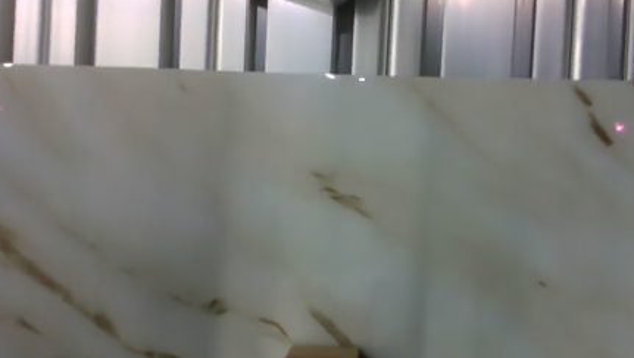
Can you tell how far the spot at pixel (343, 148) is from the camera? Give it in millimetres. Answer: 300 mm
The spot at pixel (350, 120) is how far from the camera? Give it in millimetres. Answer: 299 mm
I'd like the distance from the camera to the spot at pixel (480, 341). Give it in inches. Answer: 11.4 in
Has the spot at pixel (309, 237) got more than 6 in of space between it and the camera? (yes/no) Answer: Yes
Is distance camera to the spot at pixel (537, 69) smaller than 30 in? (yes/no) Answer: Yes
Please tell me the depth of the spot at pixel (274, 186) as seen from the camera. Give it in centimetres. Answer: 30.3 cm
